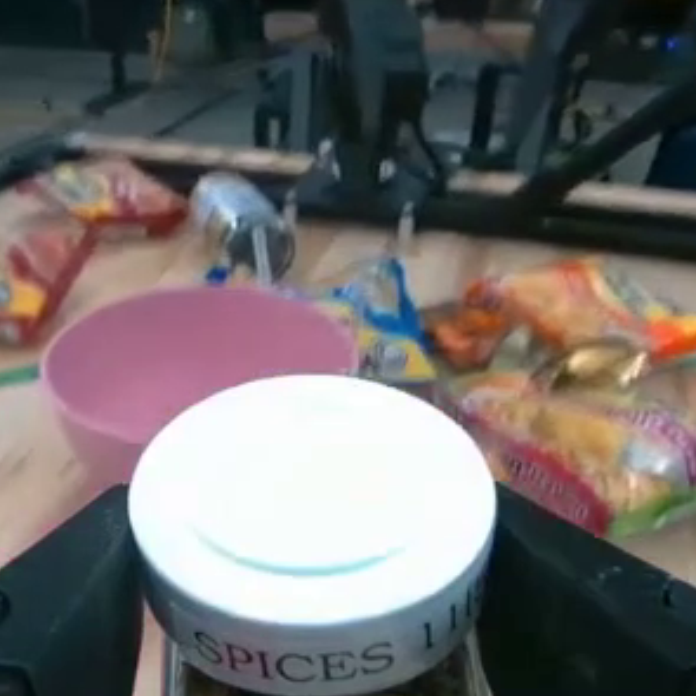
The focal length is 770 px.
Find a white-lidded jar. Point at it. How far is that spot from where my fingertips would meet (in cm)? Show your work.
Where the fingertips would meet: pixel (311, 518), depth ~ 11.0 cm
White-lidded jar: pixel (312, 482), depth ~ 9.2 cm
Ahead = object depth - fingertip depth = 9.2 - 11.0 = -1.8 cm
Right of the fingertips ~ -0.1 cm
Down from the fingertips ~ -0.7 cm
Straight-line distance = sqrt(ahead**2 + right**2 + down**2) = sqrt((-1.8)**2 + (-0.1)**2 + (-0.7)**2) = 1.9 cm
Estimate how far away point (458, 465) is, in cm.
9.3
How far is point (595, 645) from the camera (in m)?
0.071
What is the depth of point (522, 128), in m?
0.289
